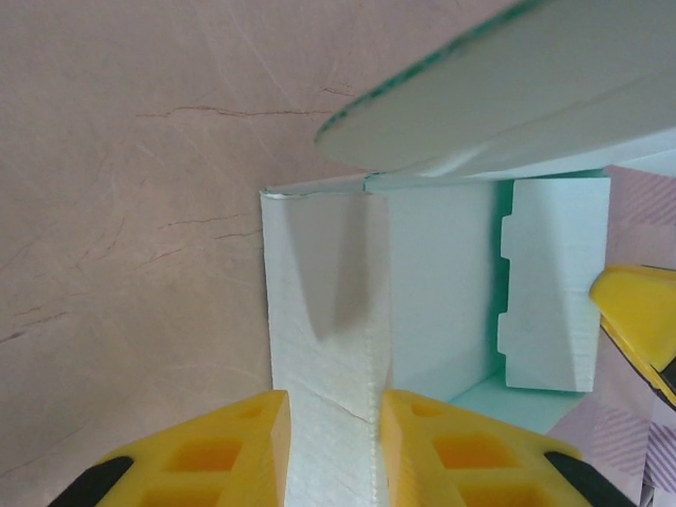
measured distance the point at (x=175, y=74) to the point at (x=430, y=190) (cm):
10.1
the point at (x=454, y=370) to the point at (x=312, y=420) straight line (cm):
9.3
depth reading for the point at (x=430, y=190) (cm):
16.2
